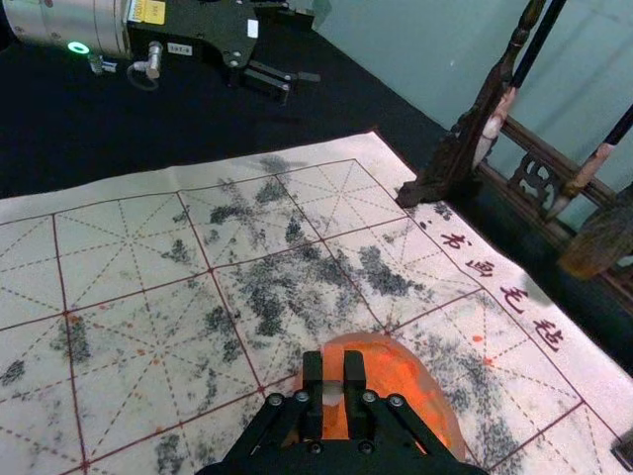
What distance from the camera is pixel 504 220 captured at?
1.281 feet

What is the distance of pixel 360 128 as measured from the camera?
0.486 m

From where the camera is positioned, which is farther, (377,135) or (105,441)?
(377,135)

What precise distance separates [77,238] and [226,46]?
188mm

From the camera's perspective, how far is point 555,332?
298mm

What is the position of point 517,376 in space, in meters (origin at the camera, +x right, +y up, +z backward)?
(0.141, -0.096, -0.268)

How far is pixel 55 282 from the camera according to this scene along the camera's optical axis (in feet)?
0.888

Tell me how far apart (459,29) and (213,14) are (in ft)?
1.012

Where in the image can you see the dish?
[420,391]

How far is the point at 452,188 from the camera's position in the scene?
389 millimetres

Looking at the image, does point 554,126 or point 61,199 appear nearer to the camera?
point 61,199

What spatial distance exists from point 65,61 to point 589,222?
1.924 ft

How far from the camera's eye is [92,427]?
0.697 ft

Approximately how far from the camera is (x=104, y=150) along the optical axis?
0.379 m

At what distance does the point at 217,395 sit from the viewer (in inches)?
9.22

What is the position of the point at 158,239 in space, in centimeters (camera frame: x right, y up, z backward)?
(-12.4, -0.2, -31.1)

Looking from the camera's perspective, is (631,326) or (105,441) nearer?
(105,441)

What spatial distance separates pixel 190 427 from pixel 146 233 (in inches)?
6.29

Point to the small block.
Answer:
(333,367)
